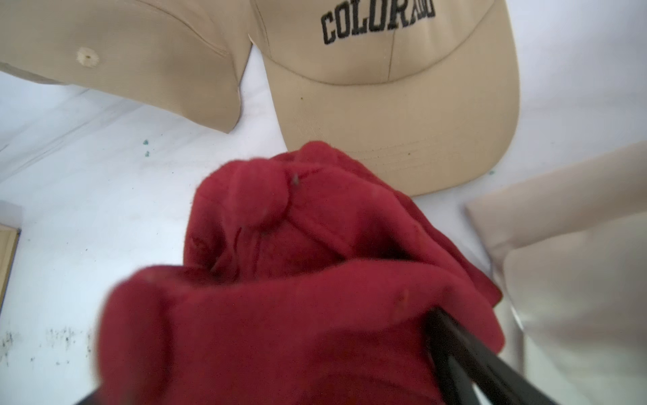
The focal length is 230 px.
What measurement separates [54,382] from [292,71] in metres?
0.321

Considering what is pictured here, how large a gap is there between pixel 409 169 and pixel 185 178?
0.177 m

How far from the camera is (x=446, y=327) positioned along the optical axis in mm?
73

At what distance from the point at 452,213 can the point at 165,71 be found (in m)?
0.197

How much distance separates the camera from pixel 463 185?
0.493ft

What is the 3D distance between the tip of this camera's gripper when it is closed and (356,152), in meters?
0.102

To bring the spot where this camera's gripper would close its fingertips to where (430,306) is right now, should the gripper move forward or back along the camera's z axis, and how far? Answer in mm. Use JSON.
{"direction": "back", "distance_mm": 17}

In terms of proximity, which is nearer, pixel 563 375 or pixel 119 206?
pixel 563 375

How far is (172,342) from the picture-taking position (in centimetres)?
5.6

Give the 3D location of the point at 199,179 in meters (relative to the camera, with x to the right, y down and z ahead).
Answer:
(-0.097, -0.012, 0.189)

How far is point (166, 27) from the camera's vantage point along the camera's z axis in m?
0.130

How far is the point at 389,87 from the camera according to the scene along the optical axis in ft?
0.491

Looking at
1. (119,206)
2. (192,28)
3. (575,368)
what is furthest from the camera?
(119,206)

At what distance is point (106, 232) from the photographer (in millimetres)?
201

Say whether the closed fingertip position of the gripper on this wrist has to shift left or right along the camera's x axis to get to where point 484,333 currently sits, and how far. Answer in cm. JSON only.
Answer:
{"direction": "right", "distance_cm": 6.1}

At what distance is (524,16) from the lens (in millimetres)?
155

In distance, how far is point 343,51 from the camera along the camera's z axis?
137mm

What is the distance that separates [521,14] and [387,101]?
0.110 metres

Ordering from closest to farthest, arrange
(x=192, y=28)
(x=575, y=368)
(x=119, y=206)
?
(x=575, y=368) < (x=192, y=28) < (x=119, y=206)

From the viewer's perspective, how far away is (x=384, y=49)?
0.130m

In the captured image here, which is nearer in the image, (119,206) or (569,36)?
(569,36)

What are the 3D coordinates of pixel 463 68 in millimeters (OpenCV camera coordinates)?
(95, -75, 145)

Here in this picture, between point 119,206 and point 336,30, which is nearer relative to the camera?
point 336,30

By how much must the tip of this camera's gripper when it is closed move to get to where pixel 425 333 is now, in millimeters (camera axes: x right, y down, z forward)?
(38, -5, -16)

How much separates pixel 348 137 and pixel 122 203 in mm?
204

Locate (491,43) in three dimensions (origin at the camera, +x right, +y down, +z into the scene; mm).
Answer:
(114, -91, 147)

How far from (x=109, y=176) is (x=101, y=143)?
3.2 cm
